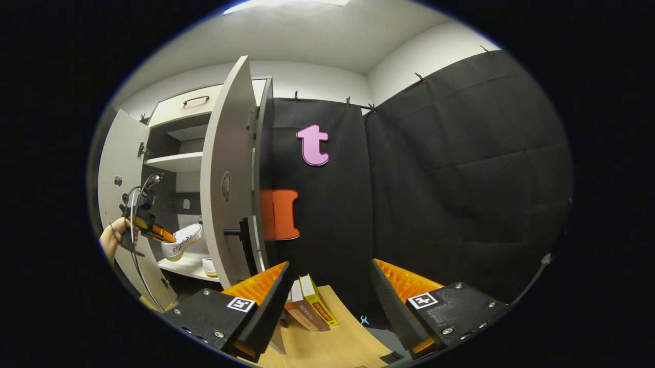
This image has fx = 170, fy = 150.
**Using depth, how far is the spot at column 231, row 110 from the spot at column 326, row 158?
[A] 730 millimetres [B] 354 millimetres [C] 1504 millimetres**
[A]

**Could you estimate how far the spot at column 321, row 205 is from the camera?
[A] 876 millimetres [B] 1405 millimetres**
[A]

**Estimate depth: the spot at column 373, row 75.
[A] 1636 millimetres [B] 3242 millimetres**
[A]

